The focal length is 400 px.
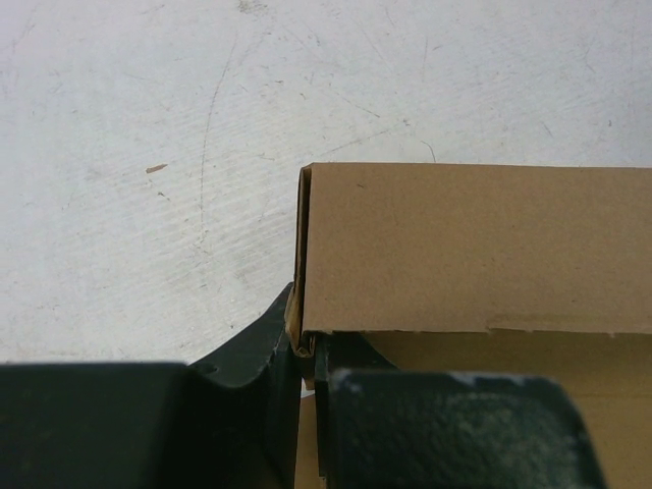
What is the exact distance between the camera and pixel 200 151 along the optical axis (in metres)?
0.231

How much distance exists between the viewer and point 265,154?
22.8 centimetres

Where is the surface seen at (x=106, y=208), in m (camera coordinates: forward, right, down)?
(0.222, -0.121, -0.023)

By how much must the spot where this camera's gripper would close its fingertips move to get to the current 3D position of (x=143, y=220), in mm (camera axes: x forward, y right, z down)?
(69, -94, -33)

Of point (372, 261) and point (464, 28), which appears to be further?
point (464, 28)

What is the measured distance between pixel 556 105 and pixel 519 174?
0.161m

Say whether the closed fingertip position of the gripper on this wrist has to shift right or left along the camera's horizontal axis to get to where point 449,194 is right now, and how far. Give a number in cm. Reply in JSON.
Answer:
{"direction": "right", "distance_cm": 3.8}

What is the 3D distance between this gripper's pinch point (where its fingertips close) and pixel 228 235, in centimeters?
8.3

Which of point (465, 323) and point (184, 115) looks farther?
point (184, 115)

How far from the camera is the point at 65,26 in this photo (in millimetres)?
265

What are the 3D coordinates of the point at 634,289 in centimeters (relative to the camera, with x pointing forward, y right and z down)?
(9.3, 7.3, 1.0)

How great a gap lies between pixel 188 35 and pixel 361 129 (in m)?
0.133

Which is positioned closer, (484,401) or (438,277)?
(484,401)

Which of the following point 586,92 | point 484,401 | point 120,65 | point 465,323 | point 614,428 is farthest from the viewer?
point 120,65

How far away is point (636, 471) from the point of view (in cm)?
16.8

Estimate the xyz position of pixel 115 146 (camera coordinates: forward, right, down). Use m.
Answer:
(0.234, -0.123, -0.061)

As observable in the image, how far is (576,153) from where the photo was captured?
22.0 centimetres

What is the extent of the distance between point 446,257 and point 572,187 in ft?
0.135

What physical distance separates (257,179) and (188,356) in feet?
0.326

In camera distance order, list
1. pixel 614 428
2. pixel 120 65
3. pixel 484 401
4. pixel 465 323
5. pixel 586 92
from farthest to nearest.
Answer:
pixel 120 65 > pixel 586 92 > pixel 614 428 > pixel 465 323 > pixel 484 401

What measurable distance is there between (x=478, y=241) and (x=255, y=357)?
60mm

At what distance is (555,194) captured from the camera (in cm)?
10.4

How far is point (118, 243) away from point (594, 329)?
0.214 metres

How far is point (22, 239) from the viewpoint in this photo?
218mm

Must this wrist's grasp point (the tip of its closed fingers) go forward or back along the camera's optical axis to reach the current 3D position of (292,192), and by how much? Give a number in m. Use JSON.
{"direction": "forward", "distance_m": 0.071}

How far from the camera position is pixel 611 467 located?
17.0 centimetres

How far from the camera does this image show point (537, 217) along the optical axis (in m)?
0.101
